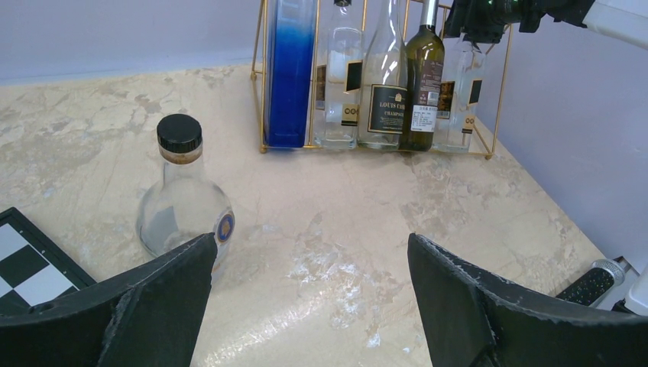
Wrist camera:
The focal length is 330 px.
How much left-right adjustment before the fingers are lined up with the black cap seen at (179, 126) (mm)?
93 millimeters to the left
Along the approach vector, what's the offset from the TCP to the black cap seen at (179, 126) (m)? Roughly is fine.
0.10 meters
